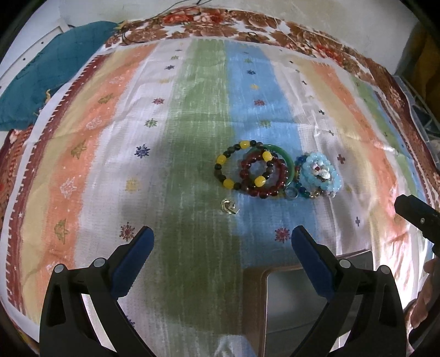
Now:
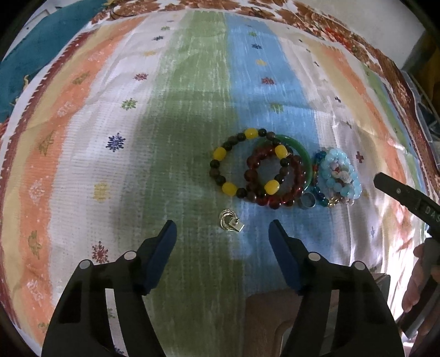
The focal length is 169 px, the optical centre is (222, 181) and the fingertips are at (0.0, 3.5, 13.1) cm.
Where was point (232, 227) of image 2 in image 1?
[230, 211]
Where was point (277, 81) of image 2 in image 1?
[267, 102]
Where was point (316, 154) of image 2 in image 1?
[298, 158]
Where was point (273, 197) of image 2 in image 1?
[261, 189]
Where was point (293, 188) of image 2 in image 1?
[277, 182]
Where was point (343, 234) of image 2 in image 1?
[327, 222]
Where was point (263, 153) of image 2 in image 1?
[253, 158]
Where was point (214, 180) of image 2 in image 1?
[217, 178]
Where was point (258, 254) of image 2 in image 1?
[252, 233]
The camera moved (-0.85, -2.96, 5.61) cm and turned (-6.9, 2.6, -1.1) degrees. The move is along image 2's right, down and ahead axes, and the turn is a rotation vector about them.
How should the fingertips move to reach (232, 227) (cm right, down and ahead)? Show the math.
In image 1: (230, 211)
Lens distortion: small
Corrected for the turn = (230, 211) rotated by (6.9, -2.6, 1.1) degrees = (222, 190)
Disparity in y = 190 - 227 = -37 px
Pixels from centre = 190 - 181 = 9 px
Depth = (focal length * move down - pixels from centre * move ahead) / disparity = (169 * (-2.96) - 9 * 5.61) / (-37) = (-500.24 - 50.49) / (-37) = -550.73 / (-37) = 14.9 cm
Right of the camera ~ 0.8 cm
Down from the camera ~ 4.2 cm
From the fingertips = (right, down, depth) - fingertips = (0.8, 4.2, 14.9) - (0.0, 3.5, 13.1) = (0.8, 0.7, 1.8) cm
Between the fingers? no
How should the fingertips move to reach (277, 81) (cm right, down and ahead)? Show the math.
In image 1: (267, 102)
Lens distortion: too large to triangulate
Depth by eye ~ 21.8 cm
Right of the camera ~ 8.5 cm
Down from the camera ~ -15.4 cm
From the fingertips = (right, down, depth) - fingertips = (8.5, -15.4, 21.8) - (0.0, 3.5, 13.1) = (8.5, -18.9, 8.7) cm
Between the fingers? no
